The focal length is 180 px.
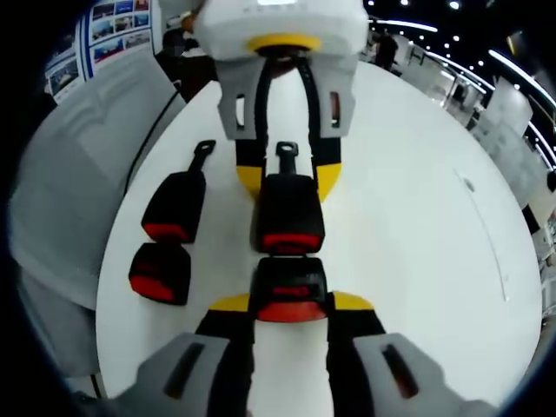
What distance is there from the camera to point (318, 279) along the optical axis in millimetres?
114

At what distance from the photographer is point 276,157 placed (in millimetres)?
220

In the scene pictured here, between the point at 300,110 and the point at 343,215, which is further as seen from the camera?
the point at 300,110

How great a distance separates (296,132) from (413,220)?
0.663 feet

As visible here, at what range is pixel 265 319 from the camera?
0.322 ft

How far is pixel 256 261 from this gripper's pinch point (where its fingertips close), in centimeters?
4.0

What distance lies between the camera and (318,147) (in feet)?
0.422

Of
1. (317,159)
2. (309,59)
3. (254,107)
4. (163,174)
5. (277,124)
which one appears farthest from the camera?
(277,124)

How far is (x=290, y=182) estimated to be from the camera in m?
0.160

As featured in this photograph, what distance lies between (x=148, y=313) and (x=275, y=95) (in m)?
0.438

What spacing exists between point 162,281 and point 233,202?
0.336 ft

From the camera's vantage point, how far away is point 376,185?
20.4 cm

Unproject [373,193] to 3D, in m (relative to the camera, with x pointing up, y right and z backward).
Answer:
(0.022, 0.105, -0.197)

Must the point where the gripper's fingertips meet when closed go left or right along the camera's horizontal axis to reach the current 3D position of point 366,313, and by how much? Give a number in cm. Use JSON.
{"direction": "right", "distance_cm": 3.7}

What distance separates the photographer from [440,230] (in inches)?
6.77

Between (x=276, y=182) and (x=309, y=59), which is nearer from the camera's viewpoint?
(x=309, y=59)

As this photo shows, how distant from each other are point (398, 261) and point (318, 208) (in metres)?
0.100

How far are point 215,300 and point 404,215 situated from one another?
0.213m

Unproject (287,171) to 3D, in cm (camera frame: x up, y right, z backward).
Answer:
(4.3, 0.4, -19.2)

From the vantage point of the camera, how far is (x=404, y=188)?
20.7cm

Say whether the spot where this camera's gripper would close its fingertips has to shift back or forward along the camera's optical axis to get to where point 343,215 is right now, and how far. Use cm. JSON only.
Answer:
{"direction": "forward", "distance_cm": 5.2}

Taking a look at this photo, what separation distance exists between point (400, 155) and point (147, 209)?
0.349 m

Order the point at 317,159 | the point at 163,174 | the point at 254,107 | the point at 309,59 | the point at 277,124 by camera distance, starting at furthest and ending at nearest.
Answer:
the point at 277,124 > the point at 163,174 > the point at 317,159 > the point at 254,107 > the point at 309,59

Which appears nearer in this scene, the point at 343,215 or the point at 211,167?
the point at 343,215

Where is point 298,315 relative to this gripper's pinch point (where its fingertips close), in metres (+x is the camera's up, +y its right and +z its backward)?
(0.000, 0.005, 0.028)

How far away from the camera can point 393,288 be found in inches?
5.32

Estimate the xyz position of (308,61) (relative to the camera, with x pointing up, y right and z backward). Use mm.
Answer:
(96, 16, -87)
